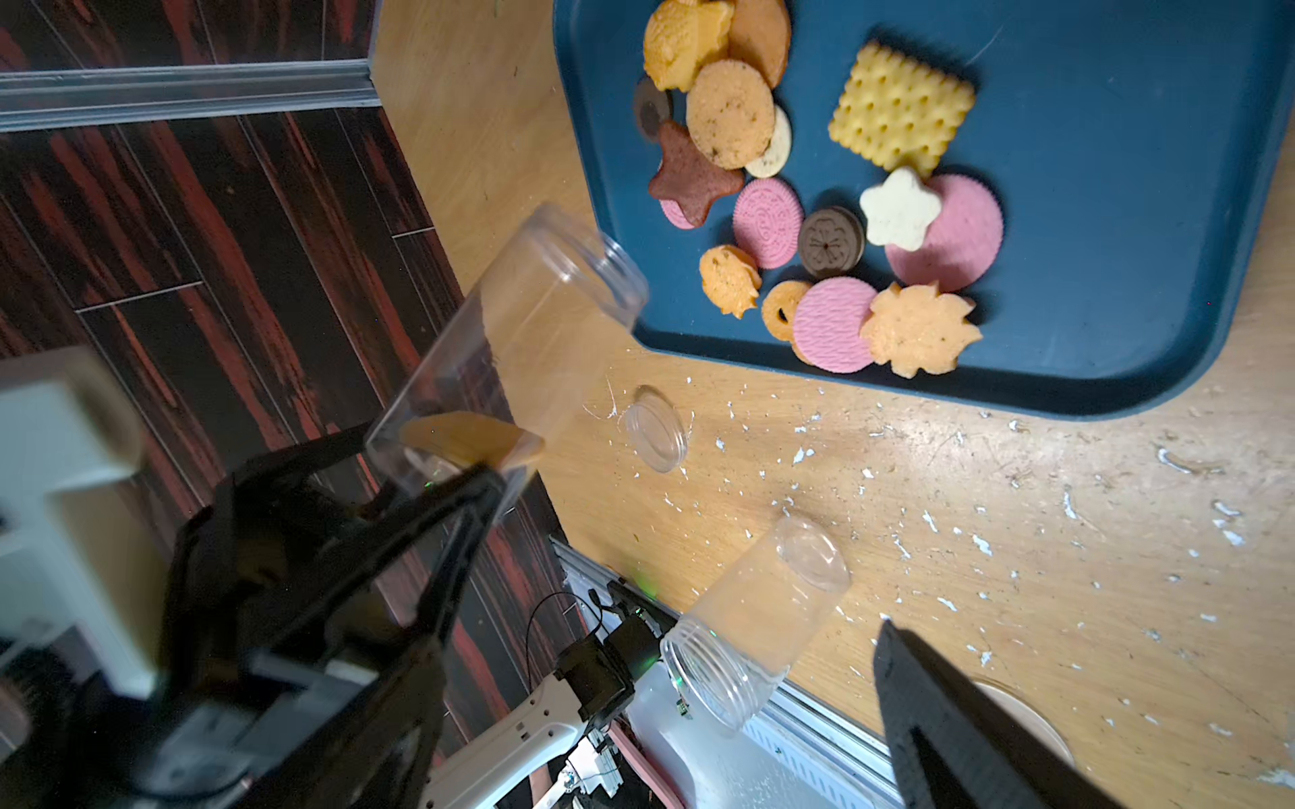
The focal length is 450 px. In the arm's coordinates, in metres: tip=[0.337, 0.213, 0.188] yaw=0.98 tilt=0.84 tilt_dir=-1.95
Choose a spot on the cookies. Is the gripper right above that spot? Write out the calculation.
Cookies: pixel (767, 222)
Spot straight below the gripper: (963, 359)
Offset right in the picture ≈ -0.107 m
Offset up in the picture ≈ 0.030 m
Picture right, in the arm's axes = (cos(yaw), sin(yaw)) = (cos(0.98), sin(0.98)) = (0.557, 0.830)
Picture up, in the arm's axes = (-sin(yaw), cos(yaw)) = (-0.830, 0.557)
Move = offset right × picture right + offset up × picture up = -0.107 × (0.557, 0.830) + 0.030 × (-0.830, 0.557) = (-0.084, -0.072) m
Goal = tip + move = (0.337, 0.213) + (-0.084, -0.072) = (0.253, 0.141) m
Length of the move = √((-0.084)² + (-0.072)²) = 0.111 m
Lined up (within 0.02 m)? 0.111 ≥ 0.02, so no
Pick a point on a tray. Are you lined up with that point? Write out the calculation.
Tray: pixel (1121, 211)
Spot straight below the gripper: (963, 359)
Offset right in the picture ≈ 0.024 m
Offset up in the picture ≈ 0.059 m
Picture right, in the arm's axes = (cos(yaw), sin(yaw)) = (cos(0.98), sin(0.98)) = (0.557, 0.830)
Picture up, in the arm's axes = (-sin(yaw), cos(yaw)) = (-0.830, 0.557)
Move = offset right × picture right + offset up × picture up = 0.024 × (0.557, 0.830) + 0.059 × (-0.830, 0.557) = (-0.036, 0.053) m
Goal = tip + move = (0.337, 0.213) + (-0.036, 0.053) = (0.301, 0.266) m
Length of the move = √((-0.036)² + 0.053²) = 0.064 m
Lined up (within 0.02 m)? 0.064 ≥ 0.02, so no
